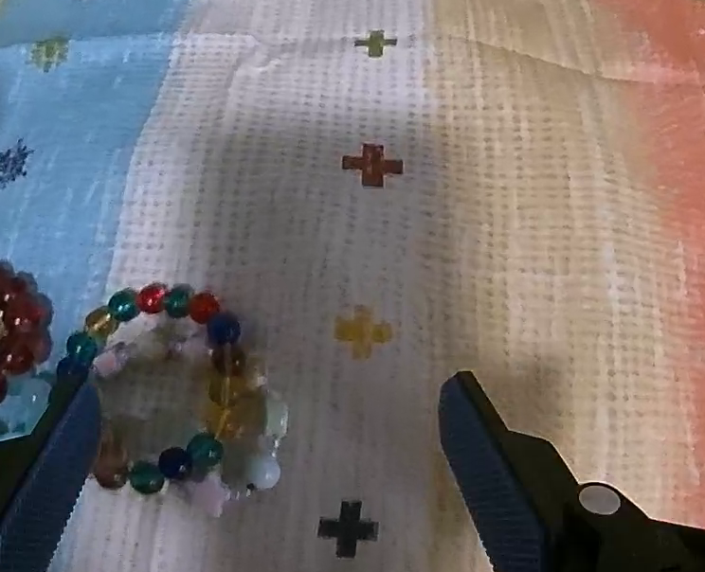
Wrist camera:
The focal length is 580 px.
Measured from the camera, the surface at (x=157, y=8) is 9 in away.
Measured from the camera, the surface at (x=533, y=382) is 7 in away.
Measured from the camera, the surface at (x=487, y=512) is 4 in away.
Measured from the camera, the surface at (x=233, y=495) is 6 in away.
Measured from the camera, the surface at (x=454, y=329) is 7 in away.
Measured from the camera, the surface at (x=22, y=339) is 6 in away.
